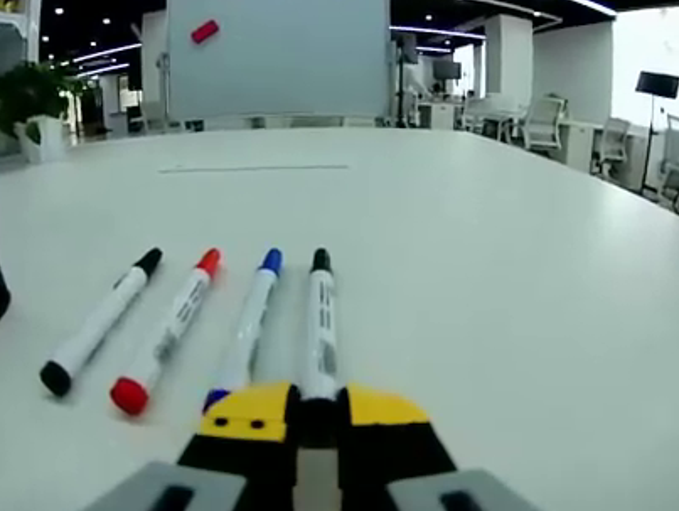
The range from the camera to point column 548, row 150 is 129.8in.
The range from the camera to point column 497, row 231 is 11.1in.
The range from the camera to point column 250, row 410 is 3.4in.
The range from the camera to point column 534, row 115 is 126.0in.
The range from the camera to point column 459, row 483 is 2.2in.
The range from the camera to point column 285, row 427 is 3.2in.
